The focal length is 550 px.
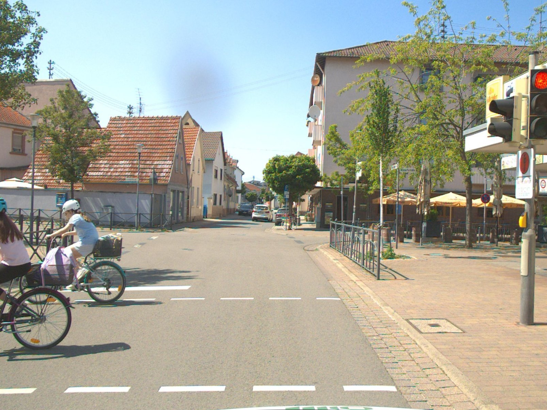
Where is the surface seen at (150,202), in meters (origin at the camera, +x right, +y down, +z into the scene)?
(-7.45, -0.14, 33.90)

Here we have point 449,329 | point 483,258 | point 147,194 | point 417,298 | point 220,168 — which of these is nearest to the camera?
point 449,329

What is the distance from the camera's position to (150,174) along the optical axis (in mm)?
38750

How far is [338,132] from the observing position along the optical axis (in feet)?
134

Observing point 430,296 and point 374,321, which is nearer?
point 374,321

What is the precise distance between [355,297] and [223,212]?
58545mm

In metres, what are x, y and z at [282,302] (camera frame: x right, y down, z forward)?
(0.13, 1.40, 8.29)

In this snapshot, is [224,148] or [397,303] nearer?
[397,303]

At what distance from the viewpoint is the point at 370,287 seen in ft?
32.4

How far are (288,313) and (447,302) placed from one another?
8.13ft

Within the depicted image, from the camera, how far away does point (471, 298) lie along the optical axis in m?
8.50

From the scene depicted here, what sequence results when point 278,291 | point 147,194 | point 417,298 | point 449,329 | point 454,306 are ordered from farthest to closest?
point 147,194 > point 278,291 > point 417,298 > point 454,306 > point 449,329

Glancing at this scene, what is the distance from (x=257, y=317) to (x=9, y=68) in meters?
9.19

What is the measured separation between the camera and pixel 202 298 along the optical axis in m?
8.84

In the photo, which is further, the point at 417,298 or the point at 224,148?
the point at 224,148

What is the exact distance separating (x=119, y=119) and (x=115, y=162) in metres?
4.26

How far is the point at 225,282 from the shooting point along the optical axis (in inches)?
424

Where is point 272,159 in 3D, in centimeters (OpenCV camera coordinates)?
(-8, -306, 3895)

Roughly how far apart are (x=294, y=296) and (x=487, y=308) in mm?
2950

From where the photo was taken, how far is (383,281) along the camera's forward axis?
1053cm

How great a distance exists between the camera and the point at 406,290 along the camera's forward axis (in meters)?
9.41

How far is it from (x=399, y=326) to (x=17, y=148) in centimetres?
4777

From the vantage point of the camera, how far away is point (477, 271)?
11.9 meters
